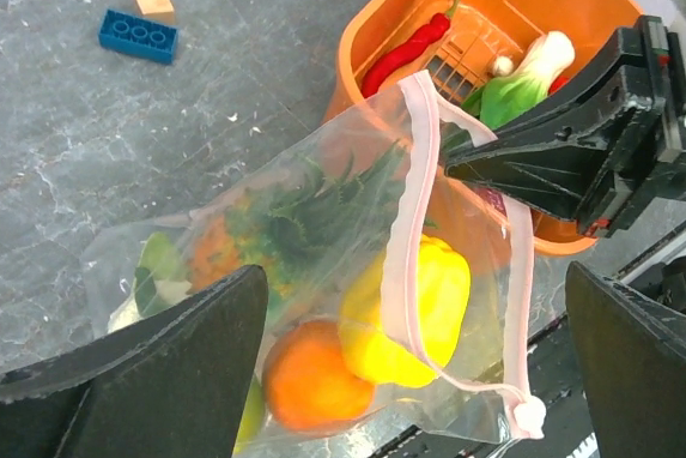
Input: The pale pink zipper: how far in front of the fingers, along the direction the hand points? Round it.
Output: 4 inches
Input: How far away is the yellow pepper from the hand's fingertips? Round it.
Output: 7 inches
